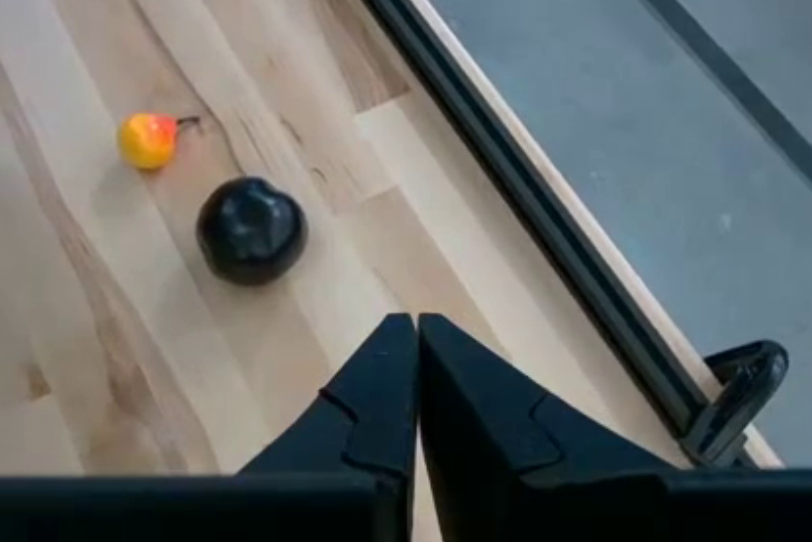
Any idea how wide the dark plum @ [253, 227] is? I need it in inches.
2.2 in
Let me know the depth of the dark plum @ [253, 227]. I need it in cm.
32.4 cm
